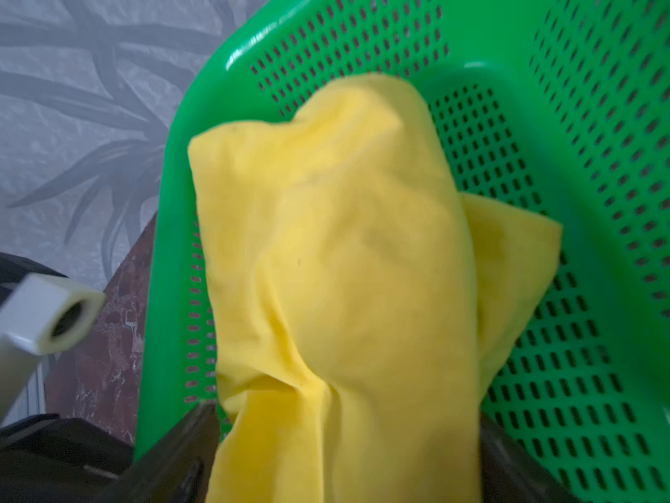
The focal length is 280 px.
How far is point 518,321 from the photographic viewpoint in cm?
13.6

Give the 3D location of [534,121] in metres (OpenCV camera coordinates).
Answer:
(0.123, -0.075, 0.174)

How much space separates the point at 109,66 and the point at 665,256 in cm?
50.0

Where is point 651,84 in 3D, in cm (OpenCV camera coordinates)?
(12.9, -6.3, 11.5)

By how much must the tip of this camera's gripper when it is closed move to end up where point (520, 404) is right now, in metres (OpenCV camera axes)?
(0.095, 0.022, 0.049)

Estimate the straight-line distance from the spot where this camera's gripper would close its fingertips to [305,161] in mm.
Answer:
103

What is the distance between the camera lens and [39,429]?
143 millimetres

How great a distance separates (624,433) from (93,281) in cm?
62.1

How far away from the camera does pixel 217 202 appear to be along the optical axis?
0.160 meters

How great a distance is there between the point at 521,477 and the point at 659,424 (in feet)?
0.374

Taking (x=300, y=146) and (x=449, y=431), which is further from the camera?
(x=300, y=146)

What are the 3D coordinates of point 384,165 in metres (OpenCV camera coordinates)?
(0.019, -0.030, 0.106)

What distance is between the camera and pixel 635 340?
128 millimetres

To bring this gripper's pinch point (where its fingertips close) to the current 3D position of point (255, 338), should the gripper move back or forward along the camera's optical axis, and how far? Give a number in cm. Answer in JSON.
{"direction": "forward", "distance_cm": 4.2}

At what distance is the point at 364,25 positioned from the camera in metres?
0.190

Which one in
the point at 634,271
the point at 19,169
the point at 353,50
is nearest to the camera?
the point at 634,271

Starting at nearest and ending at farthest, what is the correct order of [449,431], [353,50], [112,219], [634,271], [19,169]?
1. [449,431]
2. [634,271]
3. [353,50]
4. [19,169]
5. [112,219]

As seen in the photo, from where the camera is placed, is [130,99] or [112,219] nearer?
[130,99]

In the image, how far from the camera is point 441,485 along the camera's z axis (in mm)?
76

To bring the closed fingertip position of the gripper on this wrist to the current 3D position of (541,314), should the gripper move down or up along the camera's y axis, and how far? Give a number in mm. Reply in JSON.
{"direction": "up", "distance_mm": 20}

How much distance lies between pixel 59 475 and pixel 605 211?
0.902 feet

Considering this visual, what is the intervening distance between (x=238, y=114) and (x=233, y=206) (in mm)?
90

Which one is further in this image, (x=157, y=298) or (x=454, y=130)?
(x=454, y=130)

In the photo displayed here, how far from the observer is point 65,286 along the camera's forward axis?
140mm

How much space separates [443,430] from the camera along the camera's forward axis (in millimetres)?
80

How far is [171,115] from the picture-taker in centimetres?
39.3

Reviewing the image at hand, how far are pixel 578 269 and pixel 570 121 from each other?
75 millimetres
